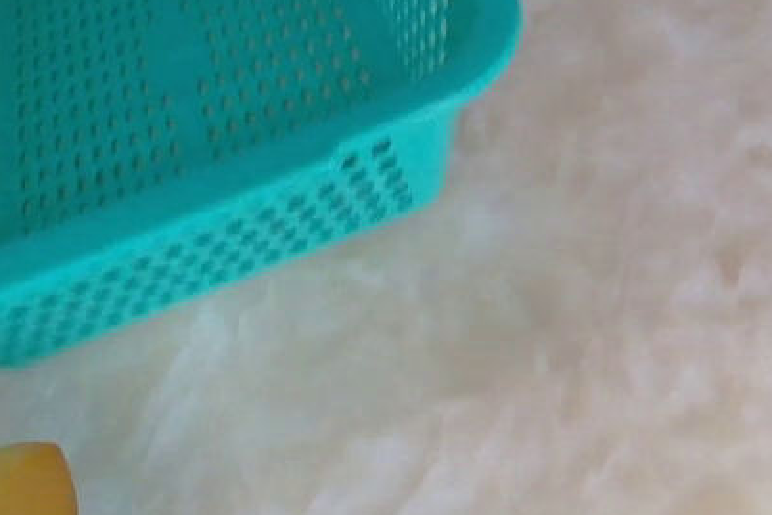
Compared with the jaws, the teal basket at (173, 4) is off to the left.
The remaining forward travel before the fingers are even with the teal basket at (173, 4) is 32 centimetres.
